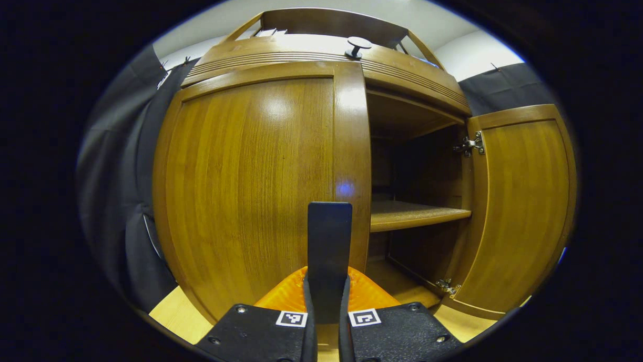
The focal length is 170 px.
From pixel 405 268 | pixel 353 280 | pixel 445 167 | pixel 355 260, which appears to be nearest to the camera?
pixel 353 280

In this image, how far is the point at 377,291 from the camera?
83 mm

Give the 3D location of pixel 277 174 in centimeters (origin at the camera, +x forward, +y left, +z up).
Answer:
(15.9, 4.3, 0.7)

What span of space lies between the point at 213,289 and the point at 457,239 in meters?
0.464

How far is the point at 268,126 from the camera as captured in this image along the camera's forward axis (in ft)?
0.527

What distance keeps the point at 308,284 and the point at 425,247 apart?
1.379ft

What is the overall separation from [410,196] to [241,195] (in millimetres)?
469

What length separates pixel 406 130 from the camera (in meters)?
0.411

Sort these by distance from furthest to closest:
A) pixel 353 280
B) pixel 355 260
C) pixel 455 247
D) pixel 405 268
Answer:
pixel 405 268
pixel 455 247
pixel 355 260
pixel 353 280

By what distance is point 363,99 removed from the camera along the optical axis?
0.153 m

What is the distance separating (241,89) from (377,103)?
8.84 inches

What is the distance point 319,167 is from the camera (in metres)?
0.158

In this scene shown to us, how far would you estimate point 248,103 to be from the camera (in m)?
0.161

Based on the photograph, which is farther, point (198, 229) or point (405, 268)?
point (405, 268)

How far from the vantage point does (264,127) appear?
16.1 centimetres

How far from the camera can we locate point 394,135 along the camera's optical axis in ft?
1.636

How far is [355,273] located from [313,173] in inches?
4.22

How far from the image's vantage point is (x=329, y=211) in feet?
0.350

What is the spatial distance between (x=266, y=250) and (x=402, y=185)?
1.599 ft

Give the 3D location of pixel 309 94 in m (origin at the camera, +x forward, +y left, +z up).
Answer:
(0.160, 0.014, 0.107)

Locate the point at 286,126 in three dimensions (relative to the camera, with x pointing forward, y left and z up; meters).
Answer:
(0.160, 0.035, 0.063)

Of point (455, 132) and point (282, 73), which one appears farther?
point (455, 132)

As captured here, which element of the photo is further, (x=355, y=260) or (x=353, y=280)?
(x=355, y=260)
